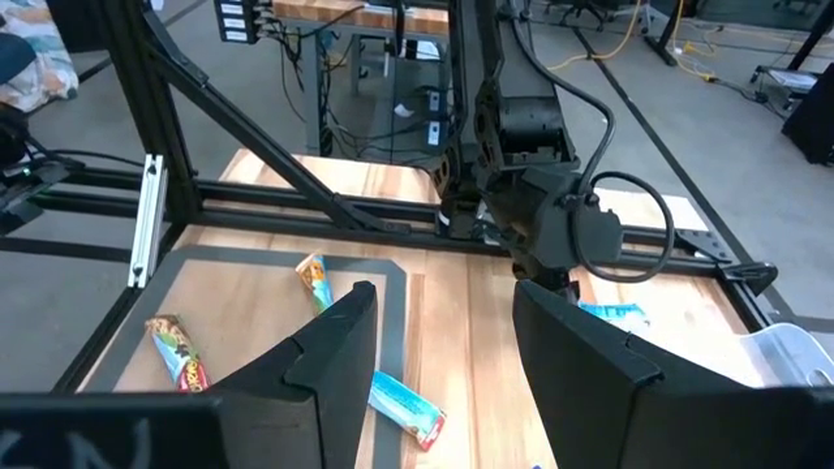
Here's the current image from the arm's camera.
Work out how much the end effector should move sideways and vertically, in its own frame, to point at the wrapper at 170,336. Left by 0.248 metres / down by 0.182 metres
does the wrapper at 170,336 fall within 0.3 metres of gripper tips No
